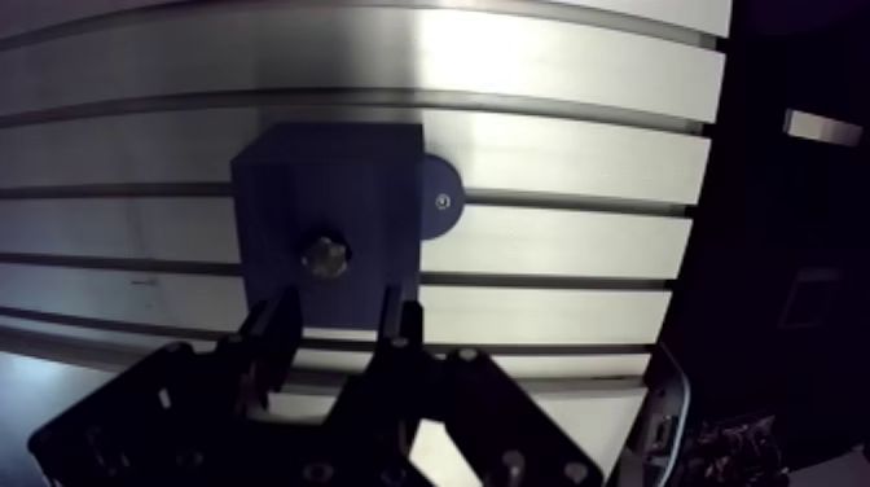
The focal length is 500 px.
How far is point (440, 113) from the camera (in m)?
0.238
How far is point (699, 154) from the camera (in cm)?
24.7
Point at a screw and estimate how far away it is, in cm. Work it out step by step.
Position in the image: (328, 254)
Opposite edges: (313, 244), (342, 273)
Apparent size = sqrt((342 - 313)**2 + (273 - 244)**2) = 41 px
Physical size ~ 1.6 cm
Distance = focal length * physical size / apparent size = 500 * 1.6 / 41 = 19.5 cm
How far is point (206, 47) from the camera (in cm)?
21.7
